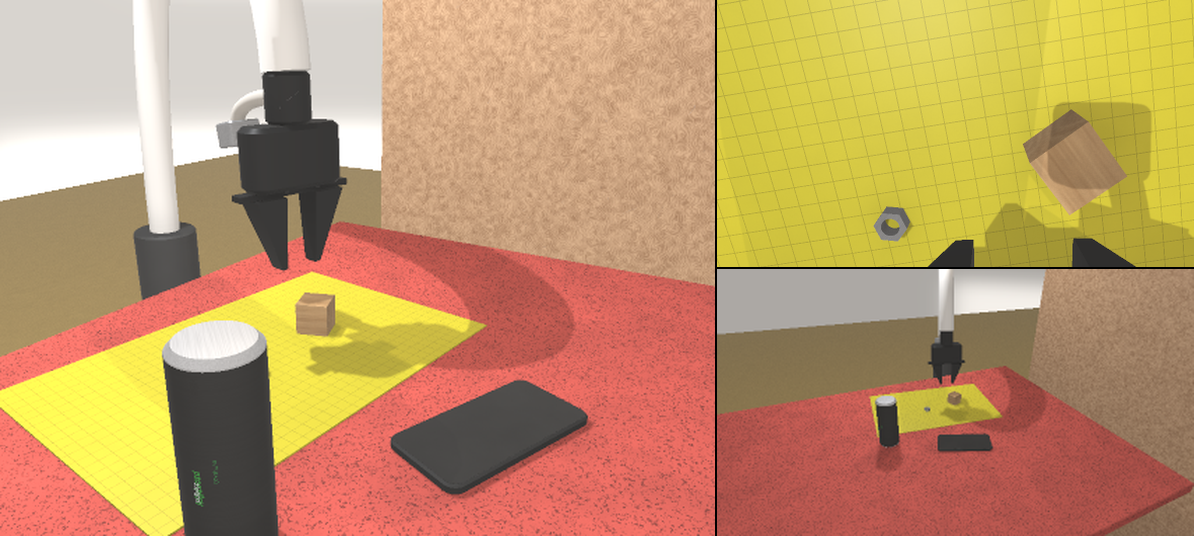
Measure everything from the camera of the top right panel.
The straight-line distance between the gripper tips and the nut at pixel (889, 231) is 4.2 inches.
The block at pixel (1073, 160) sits 2.3 inches from the gripper's fingertips.
